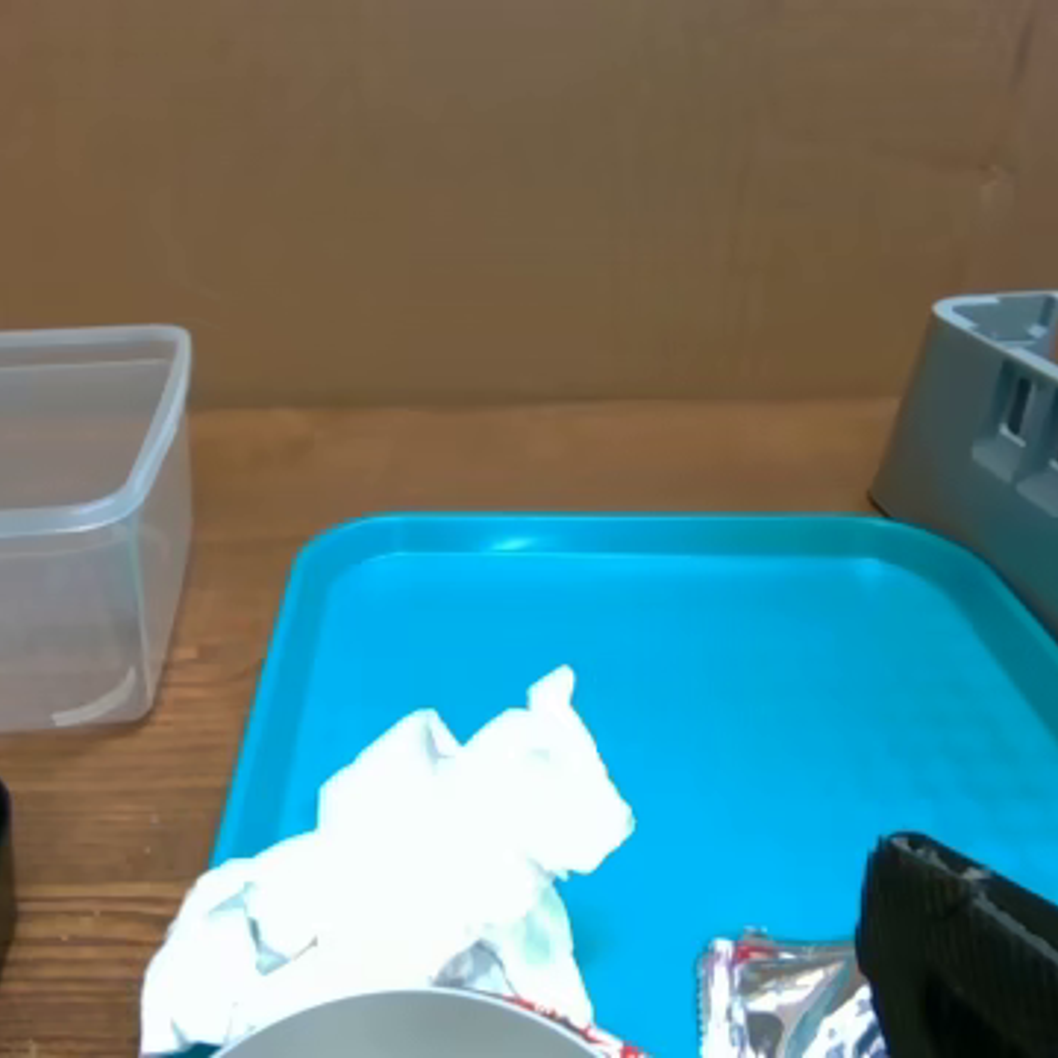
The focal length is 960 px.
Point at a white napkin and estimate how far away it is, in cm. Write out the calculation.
Location: (404, 897)
Edge pixels: (209, 872), (622, 842)
Apparent span = √((622 − 209)² + (872 − 842)²) = 414 px
Real span ≈ 11.2 cm
Distance = focal length × real span / apparent span = 960 × 11.2 / 414 = 26.0 cm
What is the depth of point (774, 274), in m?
0.587
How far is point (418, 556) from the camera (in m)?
0.455
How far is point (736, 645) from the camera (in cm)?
39.3
